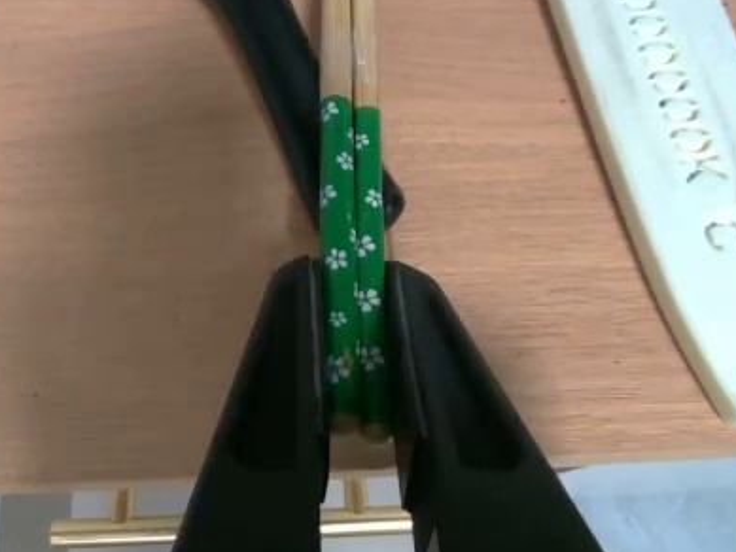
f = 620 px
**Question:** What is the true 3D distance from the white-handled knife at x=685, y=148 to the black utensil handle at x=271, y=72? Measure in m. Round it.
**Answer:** Around 0.09 m

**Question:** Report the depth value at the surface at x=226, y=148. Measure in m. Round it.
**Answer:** Around 0.14 m

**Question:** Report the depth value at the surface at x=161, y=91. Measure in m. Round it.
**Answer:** Around 0.15 m

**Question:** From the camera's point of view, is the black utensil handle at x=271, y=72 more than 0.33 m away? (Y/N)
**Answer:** N

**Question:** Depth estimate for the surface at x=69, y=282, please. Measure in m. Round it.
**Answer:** Around 0.13 m

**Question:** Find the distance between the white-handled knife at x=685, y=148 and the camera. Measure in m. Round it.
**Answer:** Around 0.15 m

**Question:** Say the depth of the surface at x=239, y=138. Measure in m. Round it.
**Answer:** Around 0.15 m

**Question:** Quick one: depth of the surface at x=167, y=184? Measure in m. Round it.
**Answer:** Around 0.14 m

